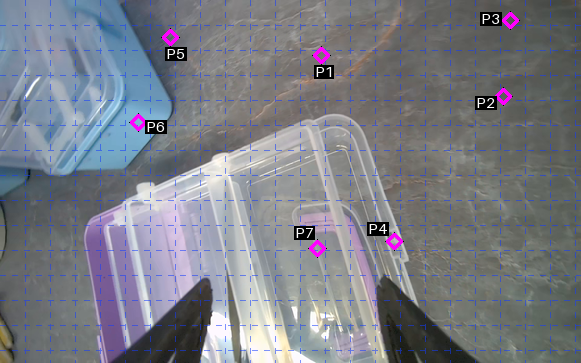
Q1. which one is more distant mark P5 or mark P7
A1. Mark P5 is farther.

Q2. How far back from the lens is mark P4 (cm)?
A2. Around 19.1 centimeters.

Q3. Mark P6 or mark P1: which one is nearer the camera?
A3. Looks like mark P1.

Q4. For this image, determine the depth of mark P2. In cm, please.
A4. That's 16.4 centimeters.

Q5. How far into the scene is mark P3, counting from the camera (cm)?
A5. About 16.3 centimeters from the camera.

